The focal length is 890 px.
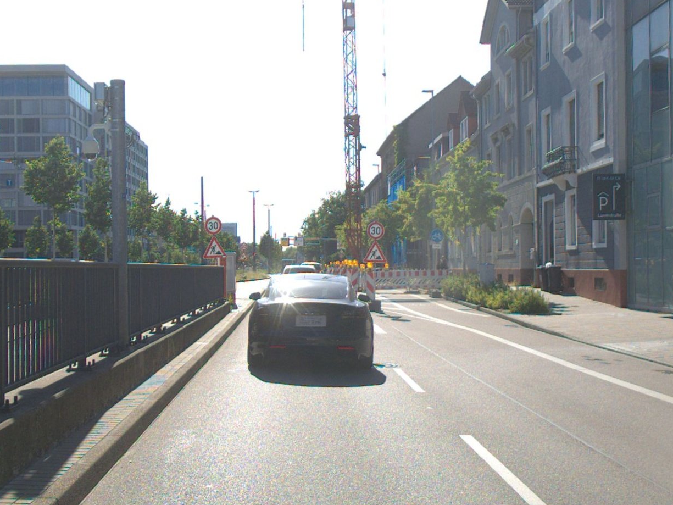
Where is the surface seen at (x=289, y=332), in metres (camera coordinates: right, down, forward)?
(-0.69, 1.12, 12.90)

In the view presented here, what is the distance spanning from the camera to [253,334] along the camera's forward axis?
20463 millimetres

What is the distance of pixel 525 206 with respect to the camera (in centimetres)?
4387

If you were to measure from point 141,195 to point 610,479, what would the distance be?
48.2 metres

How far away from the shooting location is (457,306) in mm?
33371

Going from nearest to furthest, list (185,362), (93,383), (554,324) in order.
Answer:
1. (93,383)
2. (185,362)
3. (554,324)

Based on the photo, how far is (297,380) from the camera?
40.6ft

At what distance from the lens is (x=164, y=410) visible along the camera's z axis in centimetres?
919

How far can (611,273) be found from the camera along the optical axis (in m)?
32.0

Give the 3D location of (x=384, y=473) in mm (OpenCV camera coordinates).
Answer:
(364, 1616, 6796)

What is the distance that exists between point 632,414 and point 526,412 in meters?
1.27

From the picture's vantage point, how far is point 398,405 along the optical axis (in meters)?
10.3

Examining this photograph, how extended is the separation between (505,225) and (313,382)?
3711 centimetres

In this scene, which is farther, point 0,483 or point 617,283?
point 617,283

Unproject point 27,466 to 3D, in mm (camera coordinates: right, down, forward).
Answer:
(-2059, 1360, 5829)

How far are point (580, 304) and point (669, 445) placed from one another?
24.3 metres

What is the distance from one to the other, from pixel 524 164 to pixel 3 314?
4032 cm

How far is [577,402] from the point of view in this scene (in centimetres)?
1080

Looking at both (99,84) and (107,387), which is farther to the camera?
(99,84)

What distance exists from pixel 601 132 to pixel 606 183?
12.1ft

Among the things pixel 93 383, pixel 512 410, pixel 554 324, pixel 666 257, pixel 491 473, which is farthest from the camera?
pixel 666 257

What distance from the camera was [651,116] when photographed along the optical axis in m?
28.8

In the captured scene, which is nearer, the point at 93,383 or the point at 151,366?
the point at 93,383
